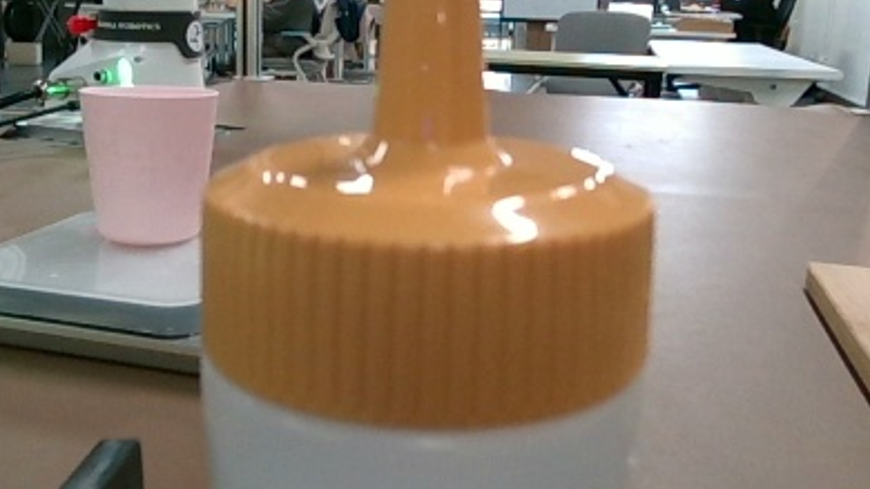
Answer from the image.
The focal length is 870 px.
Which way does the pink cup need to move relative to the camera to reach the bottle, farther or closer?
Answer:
closer
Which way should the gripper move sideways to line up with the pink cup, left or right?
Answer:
left
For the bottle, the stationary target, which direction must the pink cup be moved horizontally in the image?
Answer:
right
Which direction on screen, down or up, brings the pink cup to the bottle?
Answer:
down
